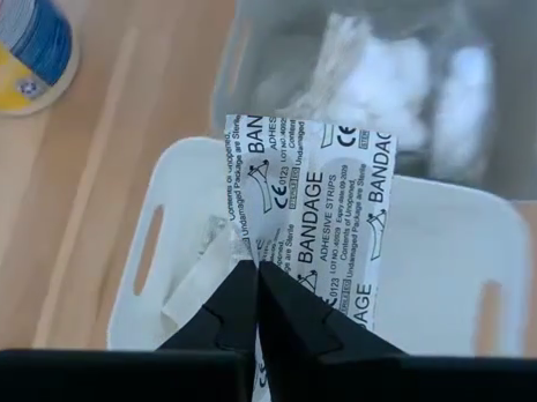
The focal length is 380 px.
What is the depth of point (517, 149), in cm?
22.5
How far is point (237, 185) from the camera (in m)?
0.11
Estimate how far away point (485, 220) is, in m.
0.20
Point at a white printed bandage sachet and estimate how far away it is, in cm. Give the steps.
Pixel: (310, 175)
Opposite edges: (228, 210), (383, 231)
Size in the image = √((383 − 228)² + (231 − 210)²) = 156 px
Physical size ≈ 4.8 cm
Depth = focal length × physical size ÷ size in the image = 380 × 4.8 ÷ 156 = 11.7 cm
